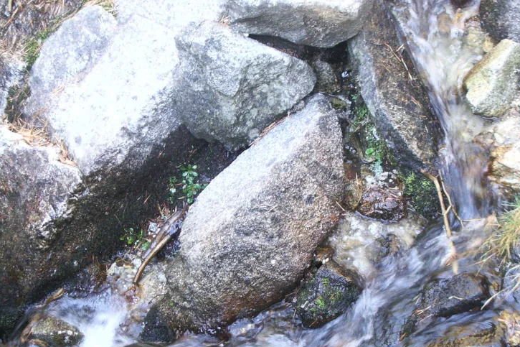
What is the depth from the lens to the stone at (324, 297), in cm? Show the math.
Edge pixels: (296, 314), (355, 272)
Physical size parallel to the image plane: about 17.8 cm
Size in the image = sqrt((355 - 296)^2 + (314 - 272)^2) = 72 px
Focal length: about 1230 px
Depth = focal length * physical size / size in the image = 1230 * 17.8 / 72 = 304.1 cm
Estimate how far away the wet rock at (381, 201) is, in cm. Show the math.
Edge pixels: (357, 207), (406, 207)
Physical size parallel to the image plane: about 12.6 cm
Size in the image = 406 - 357 = 49 px
Depth = focal length * physical size / size in the image = 1230 * 12.6 / 49 = 316.3 cm
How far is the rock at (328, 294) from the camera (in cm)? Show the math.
Edge pixels: (296, 314), (355, 272)
Physical size parallel to the image plane: about 17.8 cm
Size in the image = sqrt((355 - 296)^2 + (314 - 272)^2) = 72 px
Depth = focal length * physical size / size in the image = 1230 * 17.8 / 72 = 304.1 cm
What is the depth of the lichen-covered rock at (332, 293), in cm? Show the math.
Edge pixels: (296, 314), (355, 272)
Physical size parallel to the image plane: about 17.8 cm
Size in the image = sqrt((355 - 296)^2 + (314 - 272)^2) = 72 px
Depth = focal length * physical size / size in the image = 1230 * 17.8 / 72 = 304.1 cm
